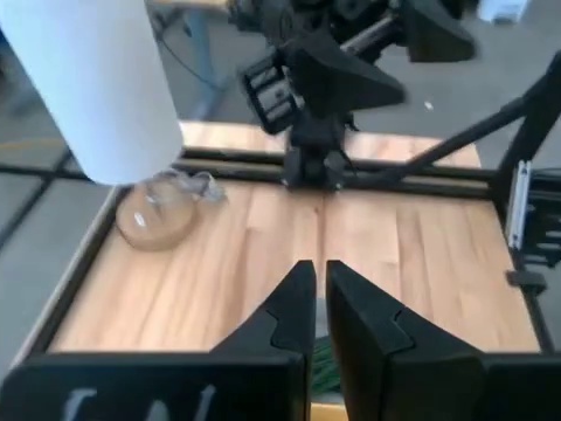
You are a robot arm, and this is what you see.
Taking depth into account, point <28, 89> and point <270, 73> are 2.86 metres apart.
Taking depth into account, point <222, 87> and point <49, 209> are 1.30 metres apart.
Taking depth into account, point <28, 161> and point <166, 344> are 2.02 metres apart.
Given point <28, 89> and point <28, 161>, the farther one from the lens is point <28, 89>.
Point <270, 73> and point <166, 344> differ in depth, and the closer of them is point <270, 73>.
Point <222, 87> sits 2.55 metres from the camera.
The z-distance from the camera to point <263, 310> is 0.07 metres.
